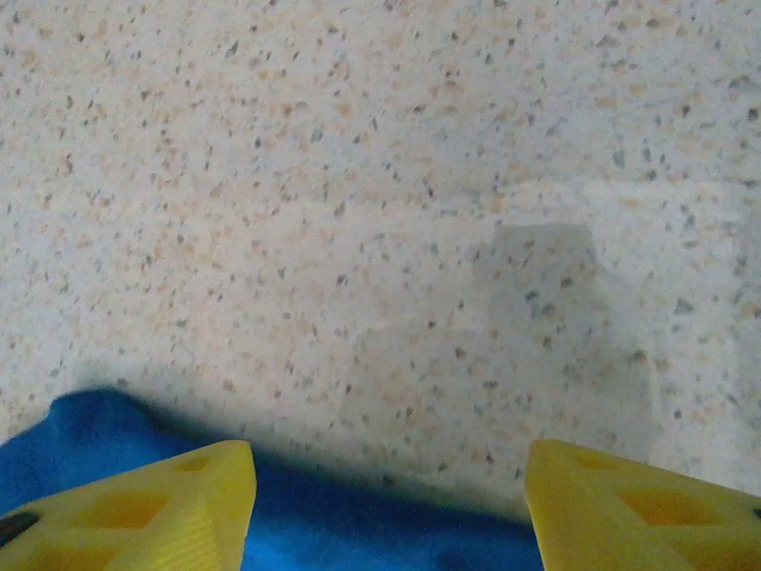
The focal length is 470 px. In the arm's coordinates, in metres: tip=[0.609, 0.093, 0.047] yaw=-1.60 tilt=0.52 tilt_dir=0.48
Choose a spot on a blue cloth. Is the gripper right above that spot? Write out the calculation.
Blue cloth: pixel (315, 524)
Where the gripper would land: (418, 422)
Error right in the image ≈ -0.025 m
Error up in the image ≈ -0.026 m
Image right, in the arm's axes = (cos(yaw), sin(yaw)) = (cos(-1.60), sin(-1.60)) = (-0.029, -1.000)
Image up, in the arm's axes = (-sin(yaw), cos(yaw)) = (1.000, -0.029)
Move = error right × image right + error up × image up = -0.025 × (-0.029, -1.000) + (-0.026) × (1.000, -0.029) = (-0.025, 0.026) m
New position = tip + move = (0.609, 0.093) + (-0.025, 0.026) = (0.584, 0.119) m
Length of the move = √((-0.025)² + 0.026²) = 0.036 m
Lined up (within 0.02 m)? 0.036 ≥ 0.02, so no
